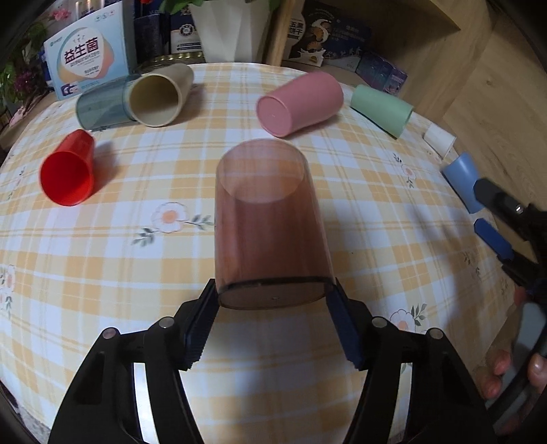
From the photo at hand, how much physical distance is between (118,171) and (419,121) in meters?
0.655

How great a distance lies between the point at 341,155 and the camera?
0.803 feet

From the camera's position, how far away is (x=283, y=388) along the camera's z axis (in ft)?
0.382

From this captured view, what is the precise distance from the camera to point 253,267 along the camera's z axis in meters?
0.083

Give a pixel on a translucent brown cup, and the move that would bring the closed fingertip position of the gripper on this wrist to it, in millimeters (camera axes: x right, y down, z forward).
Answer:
[269, 225], offset (-1, -35, -40)

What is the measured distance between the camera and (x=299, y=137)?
0.245 metres

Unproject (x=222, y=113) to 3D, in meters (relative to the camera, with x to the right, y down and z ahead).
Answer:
(-0.067, -0.151, 0.245)

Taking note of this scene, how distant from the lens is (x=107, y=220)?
0.149 meters

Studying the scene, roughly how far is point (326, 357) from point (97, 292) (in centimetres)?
18.7

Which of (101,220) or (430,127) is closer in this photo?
(101,220)

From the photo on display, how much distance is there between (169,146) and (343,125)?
0.249 metres

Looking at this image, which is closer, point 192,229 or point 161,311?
point 161,311

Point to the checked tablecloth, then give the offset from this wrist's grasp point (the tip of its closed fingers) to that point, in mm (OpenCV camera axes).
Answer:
(239, 341), offset (-23, 45, -2)

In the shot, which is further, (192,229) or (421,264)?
(421,264)

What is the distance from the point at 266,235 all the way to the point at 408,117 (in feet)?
1.129

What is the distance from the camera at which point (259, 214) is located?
3.67 inches

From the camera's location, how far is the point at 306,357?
13.0 cm

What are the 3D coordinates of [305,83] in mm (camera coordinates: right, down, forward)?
(40, -173, 208)

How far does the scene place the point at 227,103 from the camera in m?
0.260
